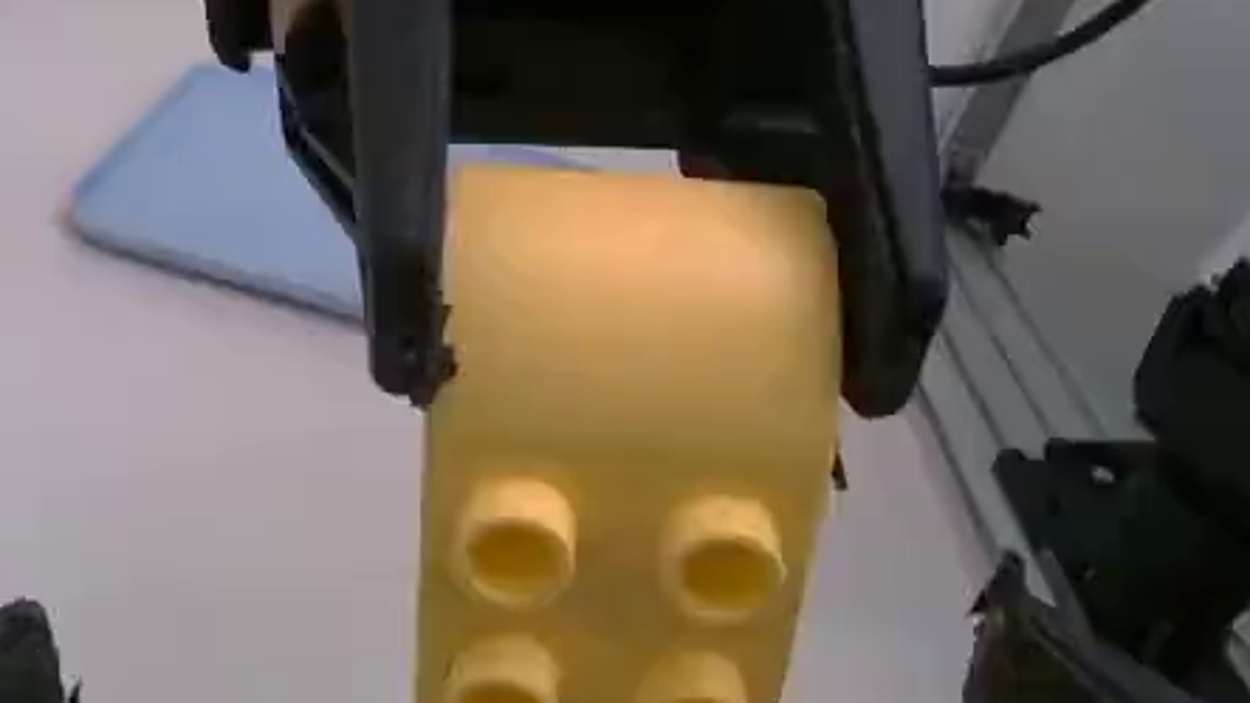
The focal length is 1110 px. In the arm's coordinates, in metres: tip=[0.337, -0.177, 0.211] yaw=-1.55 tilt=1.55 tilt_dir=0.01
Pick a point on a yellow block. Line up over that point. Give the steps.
Yellow block: at (630, 388)
Going straight down, the gripper lands at: (518, 656)
Offset right in the image ~ 0.002 m
Offset up in the image ~ 0.001 m
Image right, in the arm's axes = (cos(yaw), sin(yaw)) = (cos(-1.55), sin(-1.55)) = (0.021, -1.000)
Image up, in the arm's axes = (-sin(yaw), cos(yaw)) = (1.000, 0.021)
Move = offset right * image right + offset up * image up = 0.002 * (0.021, -1.000) + 0.001 * (1.000, 0.021) = (0.001, -0.002) m
Goal = tip + move = (0.337, -0.177) + (0.001, -0.002) = (0.338, -0.179) m
Distance to move = sqrt(0.001**2 + (-0.002)**2) = 0.002 m
Already lined up (within 0.02 m)? 0.002 < 0.02, so yes
